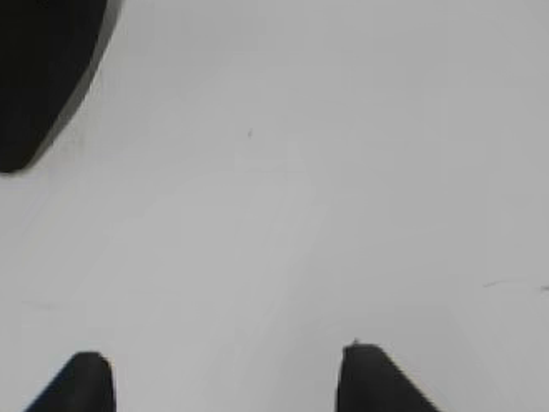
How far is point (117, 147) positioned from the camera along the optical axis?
421mm

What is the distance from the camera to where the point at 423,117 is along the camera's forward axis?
43.1 centimetres

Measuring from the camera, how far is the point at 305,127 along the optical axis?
0.428 meters

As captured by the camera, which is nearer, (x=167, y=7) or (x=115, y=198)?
(x=115, y=198)

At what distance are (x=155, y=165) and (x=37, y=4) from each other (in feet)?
0.310

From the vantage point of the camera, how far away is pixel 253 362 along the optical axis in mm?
358

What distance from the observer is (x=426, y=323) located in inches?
14.54

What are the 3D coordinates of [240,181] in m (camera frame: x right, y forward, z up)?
(-0.017, 0.409, 0.012)

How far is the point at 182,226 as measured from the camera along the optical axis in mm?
396

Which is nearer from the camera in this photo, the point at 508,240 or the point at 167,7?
the point at 508,240

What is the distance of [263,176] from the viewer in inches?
16.18

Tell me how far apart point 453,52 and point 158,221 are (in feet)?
0.617

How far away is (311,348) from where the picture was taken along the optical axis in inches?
14.25

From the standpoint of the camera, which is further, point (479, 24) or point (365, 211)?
point (479, 24)

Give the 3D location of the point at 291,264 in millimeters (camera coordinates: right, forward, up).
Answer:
(8, 384, -28)

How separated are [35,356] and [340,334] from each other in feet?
0.449

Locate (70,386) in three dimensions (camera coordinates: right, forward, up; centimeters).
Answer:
(-2.6, 10.1, -2.3)

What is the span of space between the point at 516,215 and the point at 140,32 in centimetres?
22.6

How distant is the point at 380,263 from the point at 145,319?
11.3 centimetres

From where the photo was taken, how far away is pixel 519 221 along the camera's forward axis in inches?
15.68

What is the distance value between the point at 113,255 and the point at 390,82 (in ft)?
0.573
